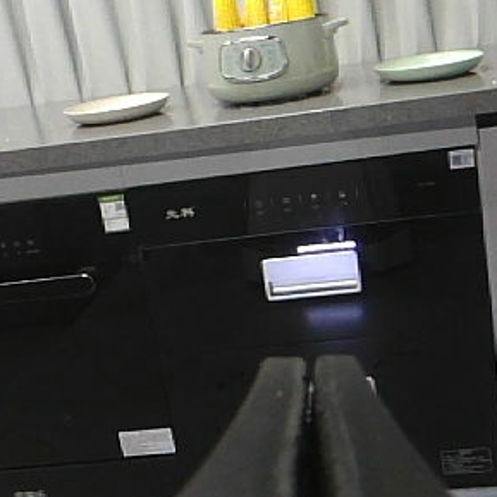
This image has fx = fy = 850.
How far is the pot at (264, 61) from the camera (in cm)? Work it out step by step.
Physical span ≈ 22.7 cm
Edge pixels: (208, 70), (333, 51)
Span in the image = √((333 - 208)² + (70 - 51)²) = 126 px
Distance = focal length · physical span / span in the image = 850 · 22.7 / 126 = 153.1 cm
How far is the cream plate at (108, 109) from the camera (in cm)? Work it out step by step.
Physical span ≈ 17.7 cm
Edge pixels: (68, 115), (165, 101)
Span in the image = √((165 - 68)² + (115 - 101)²) = 98 px
Distance = focal length · physical span / span in the image = 850 · 17.7 / 98 = 153.5 cm
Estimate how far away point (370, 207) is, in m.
1.413
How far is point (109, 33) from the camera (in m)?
2.011
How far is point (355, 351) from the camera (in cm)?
149.1
